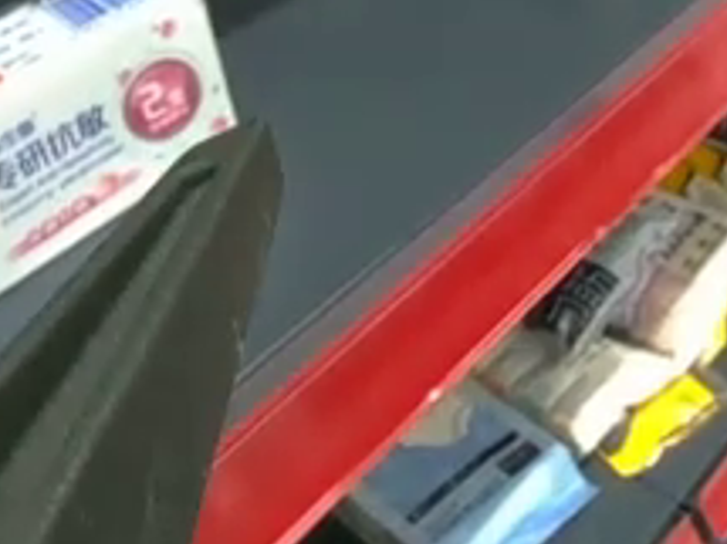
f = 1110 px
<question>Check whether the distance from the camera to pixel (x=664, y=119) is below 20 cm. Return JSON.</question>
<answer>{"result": false}</answer>
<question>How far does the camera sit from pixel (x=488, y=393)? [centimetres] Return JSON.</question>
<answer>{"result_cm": 78.0}</answer>
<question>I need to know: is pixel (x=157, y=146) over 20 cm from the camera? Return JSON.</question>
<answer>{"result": true}</answer>
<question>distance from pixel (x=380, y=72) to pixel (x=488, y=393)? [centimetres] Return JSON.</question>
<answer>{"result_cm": 40.0}</answer>
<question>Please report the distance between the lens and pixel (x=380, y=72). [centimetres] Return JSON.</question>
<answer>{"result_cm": 42.2}</answer>
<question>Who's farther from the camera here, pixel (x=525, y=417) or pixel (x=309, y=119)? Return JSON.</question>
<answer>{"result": "pixel (x=525, y=417)"}</answer>
